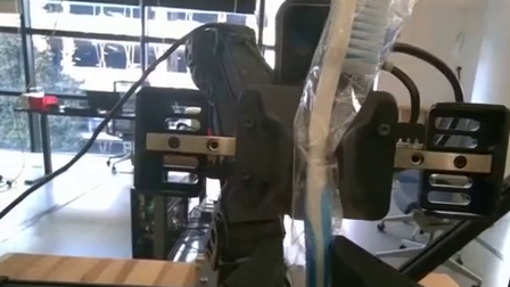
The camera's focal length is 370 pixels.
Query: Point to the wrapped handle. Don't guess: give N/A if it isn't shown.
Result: column 314, row 257
